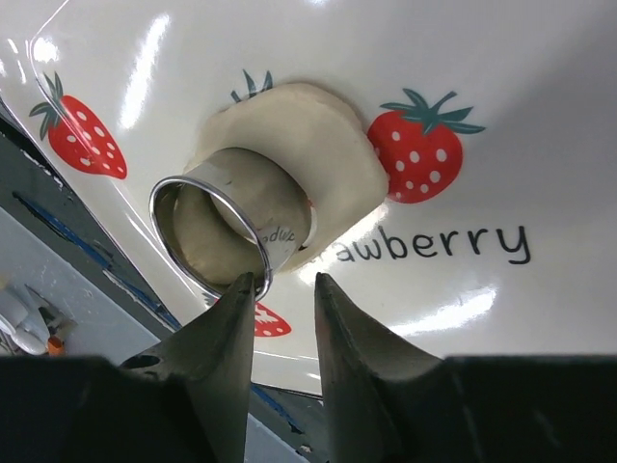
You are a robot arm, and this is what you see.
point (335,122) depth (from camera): 13.7 cm
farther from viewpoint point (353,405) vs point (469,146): Point (469,146)
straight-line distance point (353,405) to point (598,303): 11.8 cm
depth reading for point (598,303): 14.0 cm
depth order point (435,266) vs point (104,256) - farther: Point (104,256)
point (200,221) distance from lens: 18.1 cm
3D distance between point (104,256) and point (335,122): 26.1 cm
